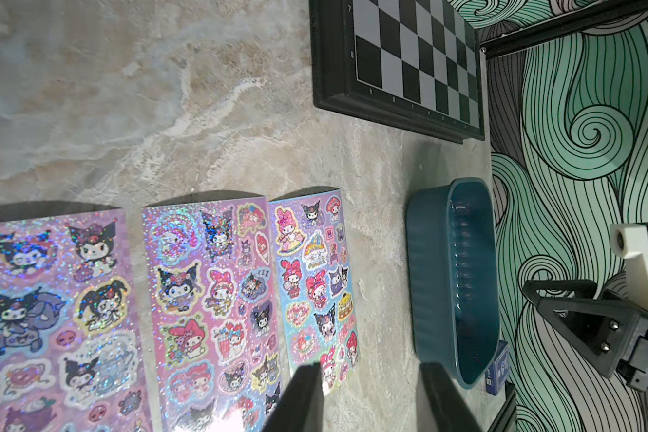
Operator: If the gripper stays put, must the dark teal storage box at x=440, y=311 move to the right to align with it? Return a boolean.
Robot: false
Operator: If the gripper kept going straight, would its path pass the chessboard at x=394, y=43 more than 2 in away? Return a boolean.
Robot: true
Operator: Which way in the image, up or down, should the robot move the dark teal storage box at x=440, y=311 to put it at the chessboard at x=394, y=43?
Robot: up
